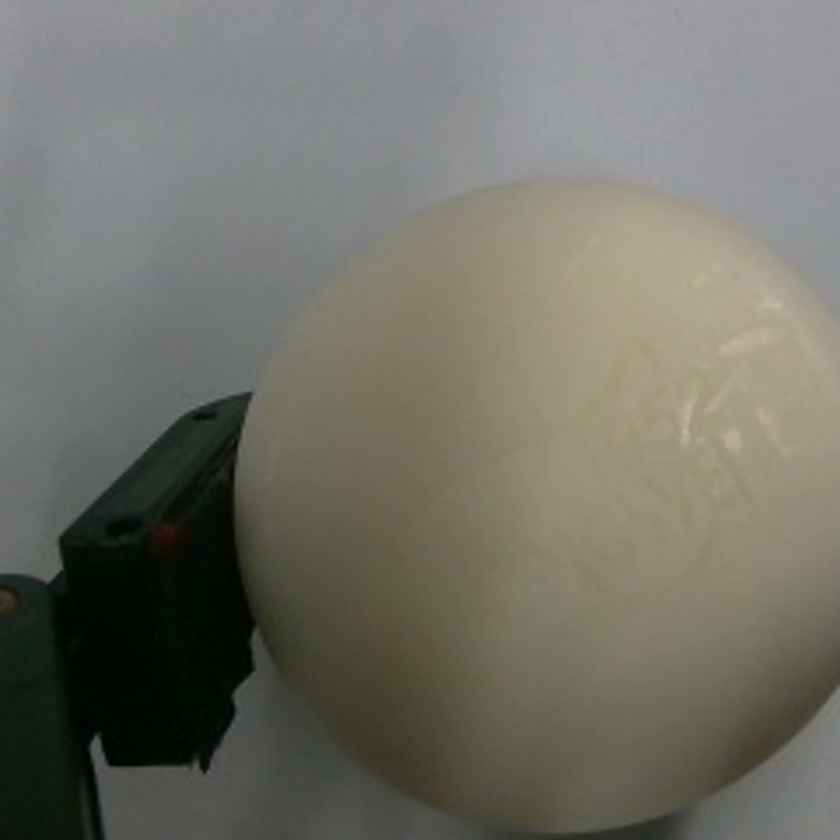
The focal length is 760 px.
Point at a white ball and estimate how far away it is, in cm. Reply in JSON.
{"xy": [565, 463], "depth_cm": 6.5}
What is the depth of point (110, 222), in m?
0.109
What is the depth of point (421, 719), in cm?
6.9
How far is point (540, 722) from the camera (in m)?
0.067
